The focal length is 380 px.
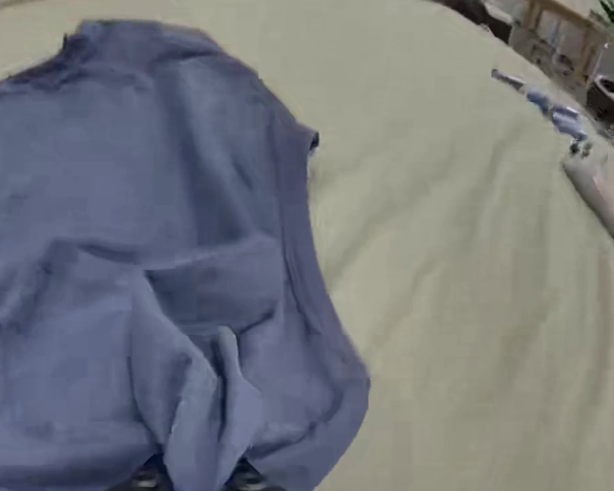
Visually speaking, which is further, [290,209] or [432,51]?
[432,51]

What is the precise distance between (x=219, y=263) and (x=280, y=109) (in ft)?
0.652

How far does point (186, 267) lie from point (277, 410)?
7.6cm

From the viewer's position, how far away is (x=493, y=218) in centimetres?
29.6

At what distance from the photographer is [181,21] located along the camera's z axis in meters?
0.507

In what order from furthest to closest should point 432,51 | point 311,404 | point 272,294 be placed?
point 432,51
point 272,294
point 311,404

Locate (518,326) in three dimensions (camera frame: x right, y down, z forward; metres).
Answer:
(0.142, 0.047, 0.231)

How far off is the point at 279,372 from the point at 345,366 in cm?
3.7

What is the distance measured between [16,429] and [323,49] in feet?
1.694

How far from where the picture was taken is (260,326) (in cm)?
16.5

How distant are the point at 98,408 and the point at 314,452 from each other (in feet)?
0.297

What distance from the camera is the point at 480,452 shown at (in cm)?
17.4

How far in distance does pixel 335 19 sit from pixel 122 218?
1.845 feet

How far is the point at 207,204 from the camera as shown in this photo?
24.0 cm

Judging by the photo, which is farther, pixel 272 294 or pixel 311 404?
pixel 272 294

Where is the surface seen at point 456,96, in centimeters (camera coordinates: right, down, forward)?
(19.5, -18.6, 45.2)

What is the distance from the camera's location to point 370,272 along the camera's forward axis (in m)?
0.235

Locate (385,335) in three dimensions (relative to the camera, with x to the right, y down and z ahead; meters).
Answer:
(0.045, 0.048, 0.209)

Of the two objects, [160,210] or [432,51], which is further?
[432,51]

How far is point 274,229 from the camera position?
0.764ft

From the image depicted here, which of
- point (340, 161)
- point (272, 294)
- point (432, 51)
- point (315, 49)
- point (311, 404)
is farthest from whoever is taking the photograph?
point (432, 51)

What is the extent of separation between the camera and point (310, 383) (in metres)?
0.157

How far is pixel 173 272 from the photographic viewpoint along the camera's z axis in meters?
0.166
